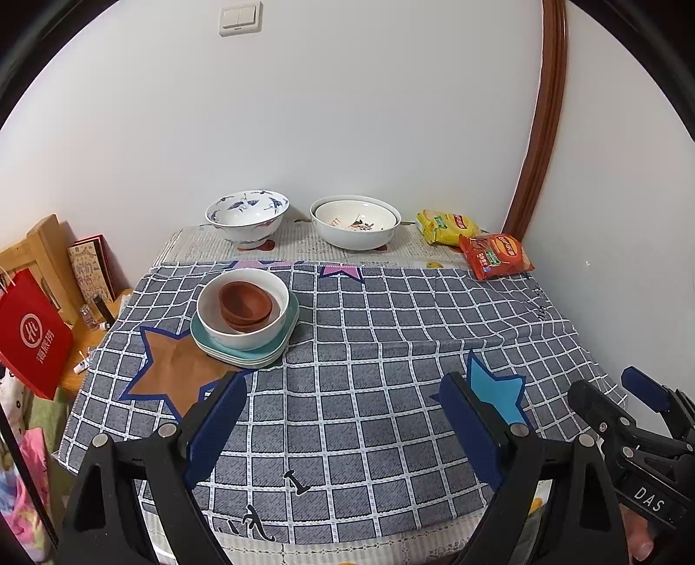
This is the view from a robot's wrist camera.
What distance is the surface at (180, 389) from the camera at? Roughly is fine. 29 centimetres from the camera.
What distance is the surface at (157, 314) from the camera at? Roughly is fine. 36 centimetres from the camera.
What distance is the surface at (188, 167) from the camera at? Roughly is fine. 51 centimetres from the camera.
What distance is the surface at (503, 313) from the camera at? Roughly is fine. 45 centimetres from the camera.
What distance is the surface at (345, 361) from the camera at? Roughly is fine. 34 centimetres from the camera.
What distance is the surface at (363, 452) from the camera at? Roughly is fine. 26 centimetres from the camera.
